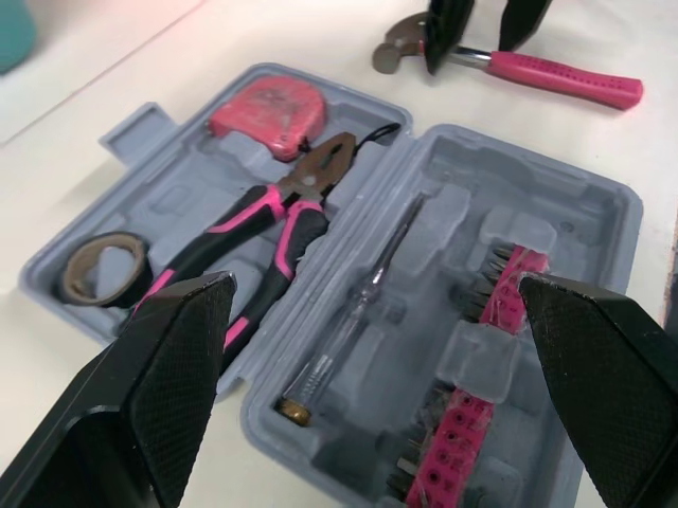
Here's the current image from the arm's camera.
pixel (318, 473) or pixel (520, 256) farther away - pixel (520, 256)
pixel (590, 455) z-depth - 2.9 in
nearer the camera, pixel (379, 175) or pixel (619, 320) - pixel (619, 320)
nearest pick (pixel (270, 222), pixel (192, 287)) - pixel (192, 287)
